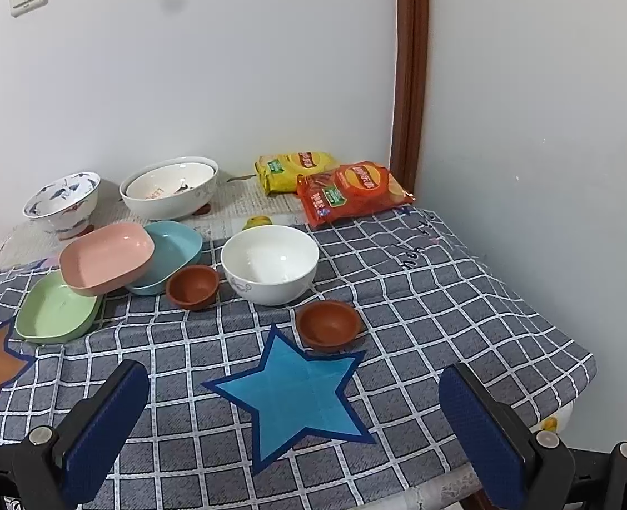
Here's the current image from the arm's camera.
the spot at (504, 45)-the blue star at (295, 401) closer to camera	blue star at (295, 401)
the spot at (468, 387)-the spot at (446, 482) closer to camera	spot at (468, 387)
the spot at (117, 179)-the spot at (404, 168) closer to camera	spot at (117, 179)
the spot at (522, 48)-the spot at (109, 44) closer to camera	spot at (522, 48)
